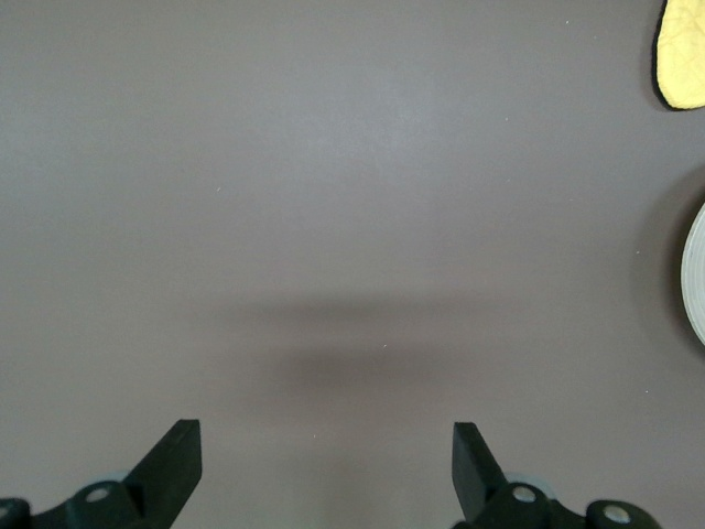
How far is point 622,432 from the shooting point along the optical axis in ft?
1.919

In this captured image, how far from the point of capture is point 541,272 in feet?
1.812

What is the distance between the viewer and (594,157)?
52.8cm

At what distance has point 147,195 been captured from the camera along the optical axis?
0.549 metres

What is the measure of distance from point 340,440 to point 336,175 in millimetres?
361

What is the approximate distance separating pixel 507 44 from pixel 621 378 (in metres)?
0.459

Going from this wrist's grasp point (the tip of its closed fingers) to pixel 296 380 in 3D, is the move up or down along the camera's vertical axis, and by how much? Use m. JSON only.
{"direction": "down", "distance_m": 0.090}

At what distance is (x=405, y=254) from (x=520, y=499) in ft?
1.496

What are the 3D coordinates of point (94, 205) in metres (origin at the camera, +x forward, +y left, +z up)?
(0.553, 0.341, 0.083)

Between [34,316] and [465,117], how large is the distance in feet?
2.065

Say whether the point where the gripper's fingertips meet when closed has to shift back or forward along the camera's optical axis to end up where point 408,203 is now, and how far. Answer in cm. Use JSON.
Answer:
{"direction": "forward", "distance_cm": 37.7}

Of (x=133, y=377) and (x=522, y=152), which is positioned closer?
(x=522, y=152)

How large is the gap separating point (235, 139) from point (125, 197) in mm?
164

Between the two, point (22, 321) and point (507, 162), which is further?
point (22, 321)

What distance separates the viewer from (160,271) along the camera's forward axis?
56.4 cm

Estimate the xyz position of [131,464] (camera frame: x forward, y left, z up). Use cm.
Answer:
(61.0, 32.3, -28.1)

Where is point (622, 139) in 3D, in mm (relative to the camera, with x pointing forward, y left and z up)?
(524, -331, 161)

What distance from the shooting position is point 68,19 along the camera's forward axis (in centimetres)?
51.7

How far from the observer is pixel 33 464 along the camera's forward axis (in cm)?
61.4

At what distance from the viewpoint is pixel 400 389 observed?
1.903 ft

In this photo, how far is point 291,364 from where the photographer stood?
1.896 feet

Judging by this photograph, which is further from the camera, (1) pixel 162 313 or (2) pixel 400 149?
(1) pixel 162 313

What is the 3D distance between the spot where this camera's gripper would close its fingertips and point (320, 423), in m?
0.455

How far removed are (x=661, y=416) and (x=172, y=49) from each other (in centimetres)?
80.0

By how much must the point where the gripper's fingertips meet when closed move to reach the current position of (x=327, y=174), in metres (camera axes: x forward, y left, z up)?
(0.374, 0.025, 0.181)
